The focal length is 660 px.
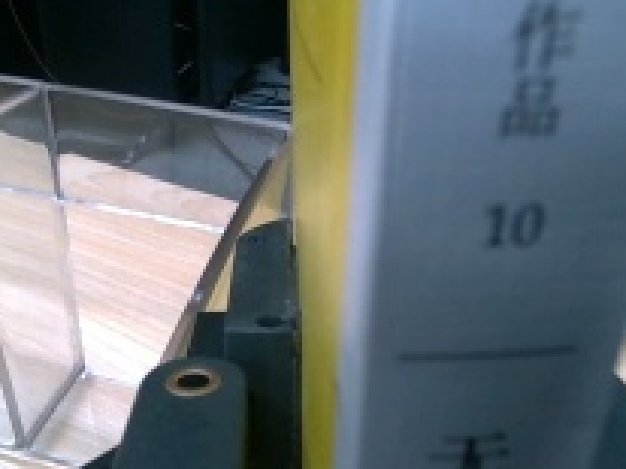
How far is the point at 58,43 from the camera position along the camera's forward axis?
1444 millimetres

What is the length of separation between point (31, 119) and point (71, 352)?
10.9cm

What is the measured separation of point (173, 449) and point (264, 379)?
0.020 m

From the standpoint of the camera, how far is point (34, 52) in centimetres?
143.2

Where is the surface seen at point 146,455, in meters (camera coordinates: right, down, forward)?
(-0.016, 0.021, 0.061)

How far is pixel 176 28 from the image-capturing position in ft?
4.853

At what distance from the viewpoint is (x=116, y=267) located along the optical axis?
0.318 metres

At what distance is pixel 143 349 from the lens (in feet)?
0.902

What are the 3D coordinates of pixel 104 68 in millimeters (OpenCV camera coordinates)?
(-481, -383, 1488)

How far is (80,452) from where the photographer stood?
0.231 metres

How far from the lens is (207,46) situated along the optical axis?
1.501 meters

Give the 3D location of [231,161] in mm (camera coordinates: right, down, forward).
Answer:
(-24, -21, 190)

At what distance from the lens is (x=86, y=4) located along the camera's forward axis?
1403 millimetres

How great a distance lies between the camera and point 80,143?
198 millimetres
